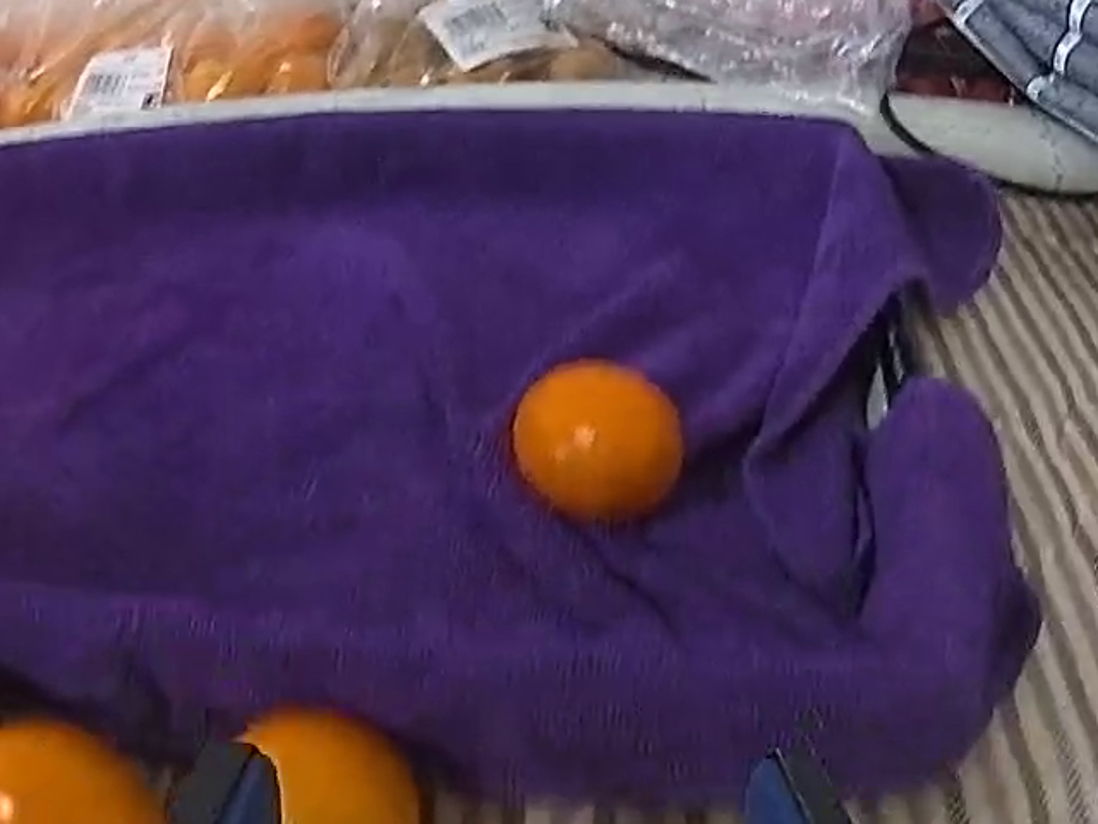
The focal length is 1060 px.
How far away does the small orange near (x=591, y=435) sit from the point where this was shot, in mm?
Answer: Around 206mm.
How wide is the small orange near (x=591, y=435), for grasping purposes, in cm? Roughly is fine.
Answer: Around 3cm.
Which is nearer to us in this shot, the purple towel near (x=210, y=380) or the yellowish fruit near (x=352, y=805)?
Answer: The yellowish fruit.
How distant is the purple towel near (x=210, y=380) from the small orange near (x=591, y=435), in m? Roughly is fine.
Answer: Around 0.12m.
